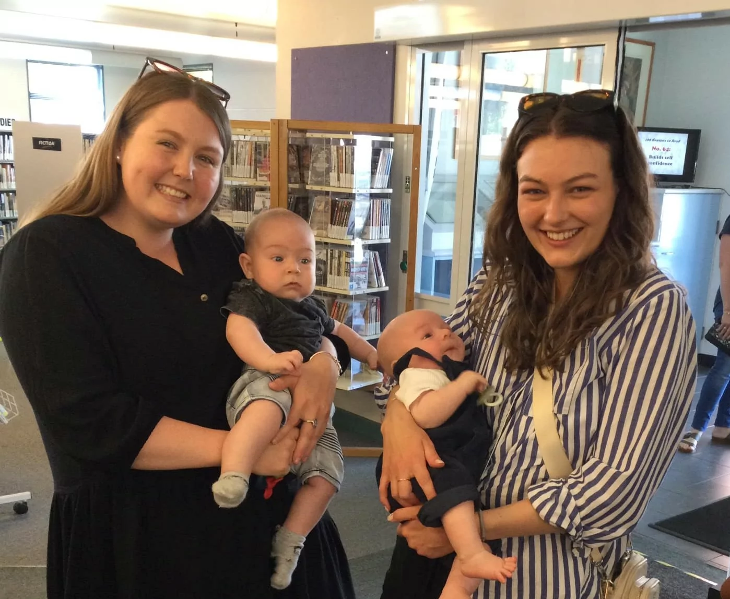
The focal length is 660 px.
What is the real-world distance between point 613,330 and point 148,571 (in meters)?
1.05

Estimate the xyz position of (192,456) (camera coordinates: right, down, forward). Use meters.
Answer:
(-0.34, 0.31, 1.31)

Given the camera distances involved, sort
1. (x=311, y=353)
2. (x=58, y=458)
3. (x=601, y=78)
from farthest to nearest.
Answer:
1. (x=601, y=78)
2. (x=311, y=353)
3. (x=58, y=458)

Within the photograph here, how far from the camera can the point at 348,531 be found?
3705 millimetres

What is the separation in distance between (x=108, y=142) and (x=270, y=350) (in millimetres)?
546

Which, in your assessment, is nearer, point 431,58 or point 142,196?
point 142,196

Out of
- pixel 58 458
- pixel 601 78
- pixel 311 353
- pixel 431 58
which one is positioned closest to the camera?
pixel 58 458

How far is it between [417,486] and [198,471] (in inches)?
18.3

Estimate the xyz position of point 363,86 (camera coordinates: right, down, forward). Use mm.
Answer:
(-10, -1647, 5105)

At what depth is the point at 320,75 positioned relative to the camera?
5.34 m

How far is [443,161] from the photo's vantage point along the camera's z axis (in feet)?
16.5

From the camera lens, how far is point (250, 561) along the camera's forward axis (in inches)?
57.8

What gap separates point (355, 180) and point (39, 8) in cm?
544

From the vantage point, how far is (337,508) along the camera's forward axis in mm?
3951

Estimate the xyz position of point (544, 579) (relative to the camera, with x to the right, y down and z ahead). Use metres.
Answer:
(0.35, 0.55, 1.30)

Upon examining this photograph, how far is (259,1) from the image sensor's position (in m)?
7.89

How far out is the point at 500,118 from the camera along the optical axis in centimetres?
462

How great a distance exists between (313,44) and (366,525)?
149 inches

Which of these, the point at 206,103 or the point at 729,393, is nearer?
the point at 206,103

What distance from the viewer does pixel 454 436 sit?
4.53ft

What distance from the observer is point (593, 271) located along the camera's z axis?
51.2 inches

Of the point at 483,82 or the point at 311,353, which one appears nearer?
the point at 311,353

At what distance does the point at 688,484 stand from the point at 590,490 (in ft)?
12.3
